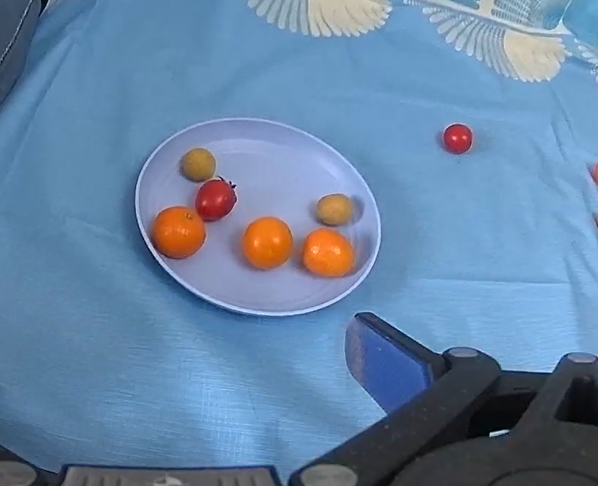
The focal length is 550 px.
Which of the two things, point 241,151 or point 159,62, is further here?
point 159,62

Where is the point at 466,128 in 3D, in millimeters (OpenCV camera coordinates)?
(181, -115, 552)

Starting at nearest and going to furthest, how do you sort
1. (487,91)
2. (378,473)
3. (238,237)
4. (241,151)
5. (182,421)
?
(378,473) < (182,421) < (238,237) < (241,151) < (487,91)

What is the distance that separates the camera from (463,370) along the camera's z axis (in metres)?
0.098

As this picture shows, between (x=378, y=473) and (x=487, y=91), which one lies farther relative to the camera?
(x=487, y=91)

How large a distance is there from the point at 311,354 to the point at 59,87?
33.1 centimetres

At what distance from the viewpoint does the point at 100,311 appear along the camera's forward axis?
1.157ft

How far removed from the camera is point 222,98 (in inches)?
20.45

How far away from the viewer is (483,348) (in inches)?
16.72

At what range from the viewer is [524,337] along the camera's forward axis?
439 mm

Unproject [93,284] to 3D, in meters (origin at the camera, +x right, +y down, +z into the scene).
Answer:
(-0.142, 0.030, 0.362)

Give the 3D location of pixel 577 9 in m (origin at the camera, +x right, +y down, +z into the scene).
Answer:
(0.477, -0.352, 0.753)

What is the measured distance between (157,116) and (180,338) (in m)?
0.225

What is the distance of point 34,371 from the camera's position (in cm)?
31.5

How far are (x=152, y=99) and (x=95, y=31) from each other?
0.407 ft

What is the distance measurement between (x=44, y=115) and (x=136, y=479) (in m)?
0.449

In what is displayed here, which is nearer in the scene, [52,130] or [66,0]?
[52,130]

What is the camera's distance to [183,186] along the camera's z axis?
434mm

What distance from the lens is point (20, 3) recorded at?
1.544 feet

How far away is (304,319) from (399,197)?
167 millimetres

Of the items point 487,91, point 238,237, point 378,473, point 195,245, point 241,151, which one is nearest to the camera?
point 378,473

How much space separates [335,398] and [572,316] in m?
0.250

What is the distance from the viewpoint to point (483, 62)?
26.48 inches
